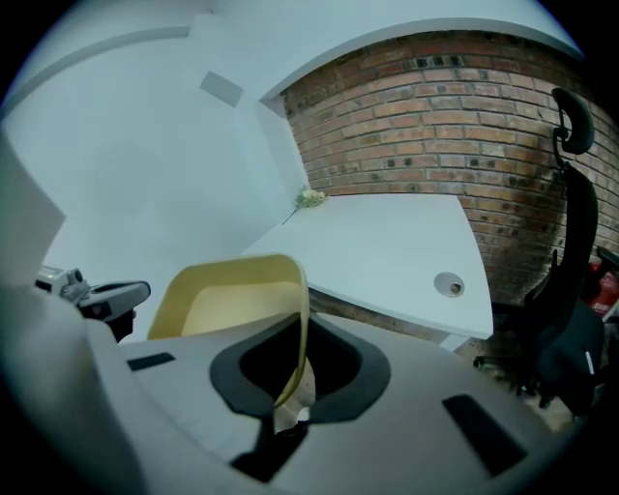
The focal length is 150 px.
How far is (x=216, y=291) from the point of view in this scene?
16.2cm

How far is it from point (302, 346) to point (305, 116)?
0.953 meters

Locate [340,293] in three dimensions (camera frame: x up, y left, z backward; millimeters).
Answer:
(-106, -71, -310)

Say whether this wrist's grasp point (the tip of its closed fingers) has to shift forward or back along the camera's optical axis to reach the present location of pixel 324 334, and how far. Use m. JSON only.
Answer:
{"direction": "back", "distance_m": 0.026}

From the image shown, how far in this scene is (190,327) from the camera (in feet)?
0.465

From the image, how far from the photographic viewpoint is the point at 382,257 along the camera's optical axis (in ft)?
1.155

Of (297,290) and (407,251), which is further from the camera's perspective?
(407,251)

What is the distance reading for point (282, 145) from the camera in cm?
73.6

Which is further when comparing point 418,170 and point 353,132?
point 353,132

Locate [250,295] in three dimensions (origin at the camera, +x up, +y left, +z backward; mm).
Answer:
(-57, 67, -154)

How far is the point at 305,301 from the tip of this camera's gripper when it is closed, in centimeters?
1.1

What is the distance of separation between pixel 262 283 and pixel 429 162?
75.5 centimetres

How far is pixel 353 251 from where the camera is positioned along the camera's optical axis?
40.8 cm

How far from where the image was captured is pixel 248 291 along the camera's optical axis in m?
0.157

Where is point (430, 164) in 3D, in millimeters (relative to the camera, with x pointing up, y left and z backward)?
(343, -519, -467)

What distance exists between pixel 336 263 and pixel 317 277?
0.217 feet

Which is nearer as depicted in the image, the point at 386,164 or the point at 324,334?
the point at 324,334

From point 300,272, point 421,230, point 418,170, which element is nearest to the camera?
point 300,272

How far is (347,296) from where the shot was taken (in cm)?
29.9

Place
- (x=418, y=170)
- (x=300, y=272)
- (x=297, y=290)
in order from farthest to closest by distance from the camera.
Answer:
(x=418, y=170), (x=297, y=290), (x=300, y=272)

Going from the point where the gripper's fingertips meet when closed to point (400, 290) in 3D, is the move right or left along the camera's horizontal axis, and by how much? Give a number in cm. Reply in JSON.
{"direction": "right", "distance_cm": 19.5}

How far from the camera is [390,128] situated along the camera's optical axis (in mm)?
478

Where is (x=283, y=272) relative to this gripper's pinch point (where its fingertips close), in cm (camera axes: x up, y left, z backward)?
(2.6, 1.8, -3.8)

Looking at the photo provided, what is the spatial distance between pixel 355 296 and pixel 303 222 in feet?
1.512

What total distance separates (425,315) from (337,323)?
234mm

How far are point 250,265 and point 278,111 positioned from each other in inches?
37.34

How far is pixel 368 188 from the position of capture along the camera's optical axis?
712 millimetres
